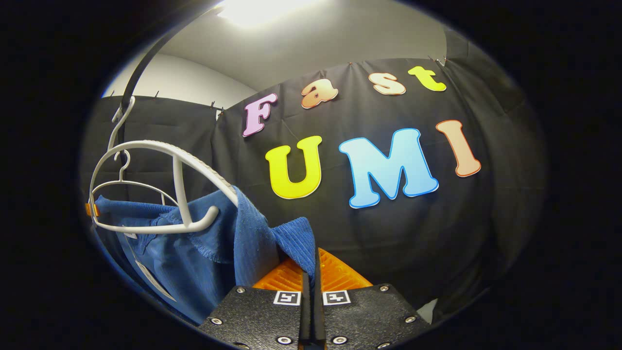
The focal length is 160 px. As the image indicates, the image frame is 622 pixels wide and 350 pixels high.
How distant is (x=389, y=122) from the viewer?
21.97 inches

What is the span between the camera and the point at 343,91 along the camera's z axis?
2.243ft

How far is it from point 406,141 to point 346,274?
59.5 cm

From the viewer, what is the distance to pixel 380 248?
18.92 inches

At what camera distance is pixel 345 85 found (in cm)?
68.8

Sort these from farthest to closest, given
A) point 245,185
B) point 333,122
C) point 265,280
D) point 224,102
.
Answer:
point 224,102 > point 245,185 > point 333,122 > point 265,280

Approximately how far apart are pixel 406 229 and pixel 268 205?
603mm

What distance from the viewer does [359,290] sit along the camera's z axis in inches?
2.45

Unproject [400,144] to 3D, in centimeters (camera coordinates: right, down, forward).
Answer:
(34.0, -14.9, 51.9)

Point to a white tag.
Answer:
[151,280]

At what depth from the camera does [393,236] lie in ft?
1.547

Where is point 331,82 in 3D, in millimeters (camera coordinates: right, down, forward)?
(110, -617, 725)

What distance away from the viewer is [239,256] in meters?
0.087

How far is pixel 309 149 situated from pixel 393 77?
0.674 meters

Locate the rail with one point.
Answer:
[137, 73]

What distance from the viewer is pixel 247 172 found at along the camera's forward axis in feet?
2.636

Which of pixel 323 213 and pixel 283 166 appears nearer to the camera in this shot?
pixel 323 213

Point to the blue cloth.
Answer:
[204, 252]

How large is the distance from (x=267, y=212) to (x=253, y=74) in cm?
223.4

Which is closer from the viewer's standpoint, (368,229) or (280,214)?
(368,229)
